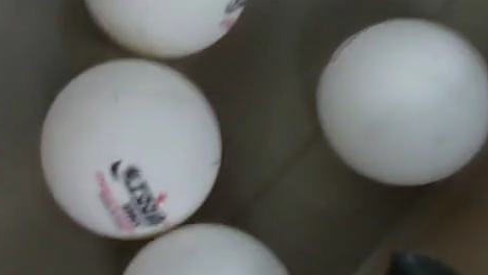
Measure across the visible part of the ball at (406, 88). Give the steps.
Real size ≈ 3.9 cm
Edge pixels: (406, 19), (406, 184)
Apparent size = 184 - 19 = 165 px
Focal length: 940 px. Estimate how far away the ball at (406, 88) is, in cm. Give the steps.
Distance from the camera = focal length × real size / apparent size = 940 × 3.9 / 165 = 22.2 cm
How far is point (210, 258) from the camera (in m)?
0.199
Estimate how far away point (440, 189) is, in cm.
24.5
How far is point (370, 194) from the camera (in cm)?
24.1
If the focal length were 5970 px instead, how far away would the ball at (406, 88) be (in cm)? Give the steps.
Distance from the camera = focal length × real size / apparent size = 5970 × 3.9 / 165 = 141.1 cm
